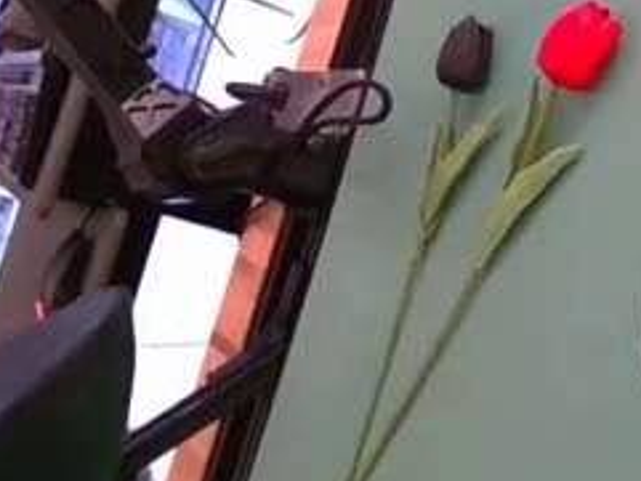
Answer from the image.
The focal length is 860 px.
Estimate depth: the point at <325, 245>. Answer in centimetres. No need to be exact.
I'd estimate 64 cm.
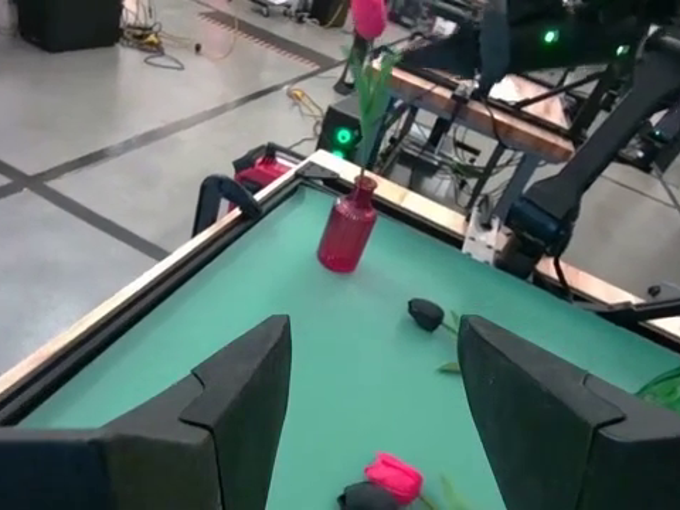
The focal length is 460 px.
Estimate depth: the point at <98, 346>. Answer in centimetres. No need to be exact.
I'd estimate 41 cm.
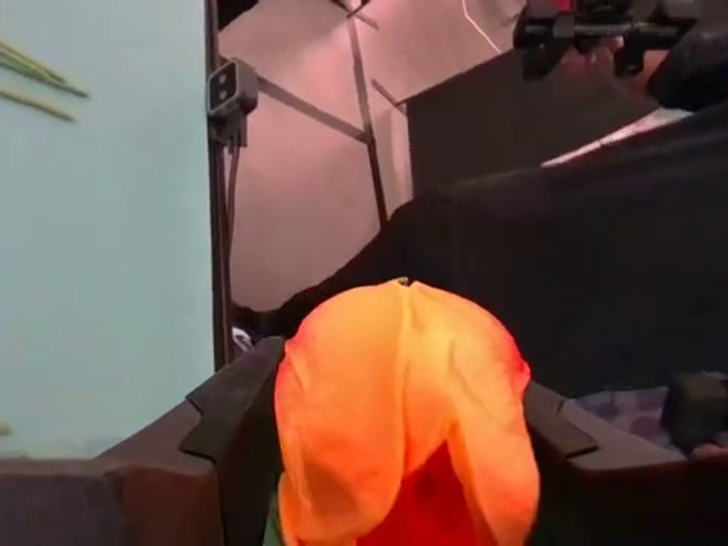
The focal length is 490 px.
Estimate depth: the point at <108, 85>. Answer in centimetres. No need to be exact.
I'd estimate 39 cm.
